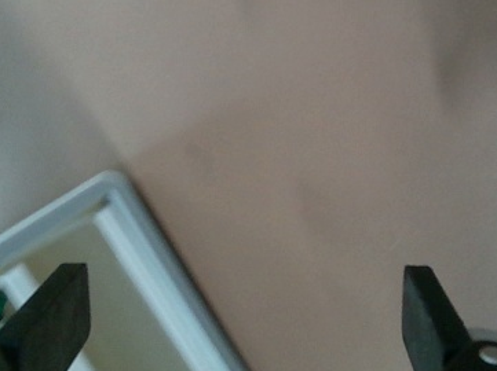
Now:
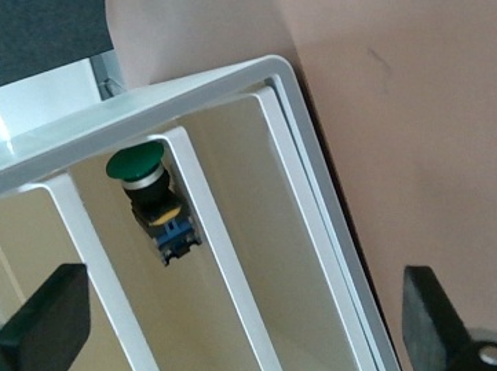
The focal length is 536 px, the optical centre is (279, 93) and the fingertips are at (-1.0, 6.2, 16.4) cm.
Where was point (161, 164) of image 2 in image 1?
[4, 314]
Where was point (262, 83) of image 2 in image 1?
[100, 201]
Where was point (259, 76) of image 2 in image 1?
[96, 194]
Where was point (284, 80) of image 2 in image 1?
[120, 191]
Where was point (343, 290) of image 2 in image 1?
out of view
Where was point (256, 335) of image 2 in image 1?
out of view
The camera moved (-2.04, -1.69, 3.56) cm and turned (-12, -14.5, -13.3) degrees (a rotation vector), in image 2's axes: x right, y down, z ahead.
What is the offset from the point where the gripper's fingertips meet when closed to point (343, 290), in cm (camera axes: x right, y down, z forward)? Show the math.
In image 1: out of view, so can't triangulate
Estimated depth ≈ 36.8 cm
Right of the camera = (x - centre x) · depth / focal length = (343 - 279) · 36.8 / 536 = 4.4 cm
Down from the camera = (y - centre y) · depth / focal length = (290 - 93) · 36.8 / 536 = 13.5 cm
Offset = (right, down, depth) - fingertips = (4.4, 13.5, 36.8) - (-1.0, 6.2, 16.4) = (5.4, 7.3, 20.4) cm
Between the fingers? no
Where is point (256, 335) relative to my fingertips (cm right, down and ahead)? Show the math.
In image 1: out of view, so can't triangulate
Estimated depth ≈ 32.4 cm
Right of the camera ≈ -1.4 cm
Down from the camera ≈ 14.8 cm
Offset = (right, down, depth) - fingertips = (-1.4, 14.8, 32.4) - (-1.0, 6.2, 16.4) = (-0.4, 8.6, 16.0) cm
Between the fingers? no
